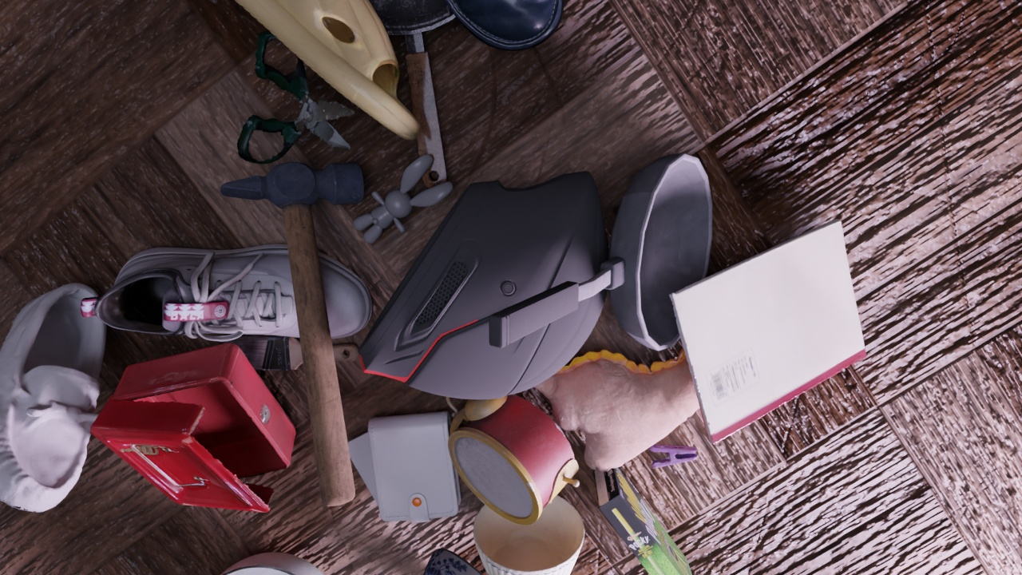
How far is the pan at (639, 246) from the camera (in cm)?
60.1
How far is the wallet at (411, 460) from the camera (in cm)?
79.2
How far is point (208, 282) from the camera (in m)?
0.664
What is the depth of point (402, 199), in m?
0.711
